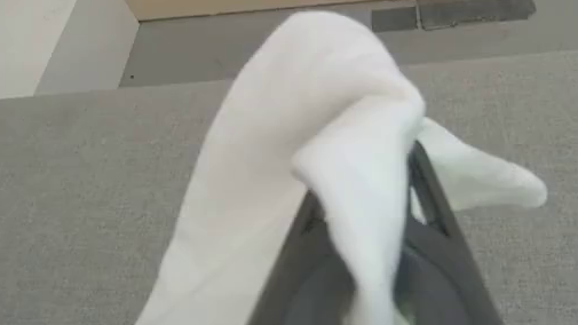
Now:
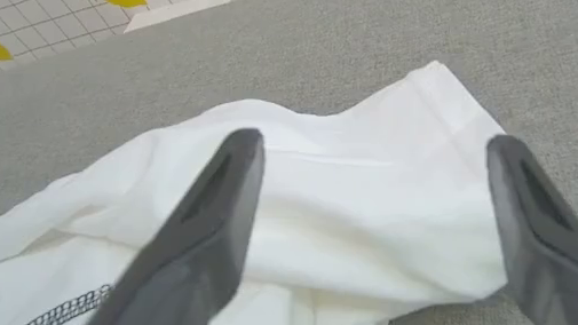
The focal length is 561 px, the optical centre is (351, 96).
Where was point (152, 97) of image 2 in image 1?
out of view
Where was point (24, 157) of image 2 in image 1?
out of view
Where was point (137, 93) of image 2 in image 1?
out of view
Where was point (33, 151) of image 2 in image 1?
out of view
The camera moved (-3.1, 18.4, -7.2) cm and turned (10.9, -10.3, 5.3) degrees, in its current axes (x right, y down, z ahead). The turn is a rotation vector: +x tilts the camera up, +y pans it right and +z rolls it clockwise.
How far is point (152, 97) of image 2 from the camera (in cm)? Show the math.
Same point in image 1: out of view, so can't triangulate
Estimated depth ≈ 36.1 cm
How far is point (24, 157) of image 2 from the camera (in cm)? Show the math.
Same point in image 1: out of view, so can't triangulate
Estimated depth ≈ 36.1 cm
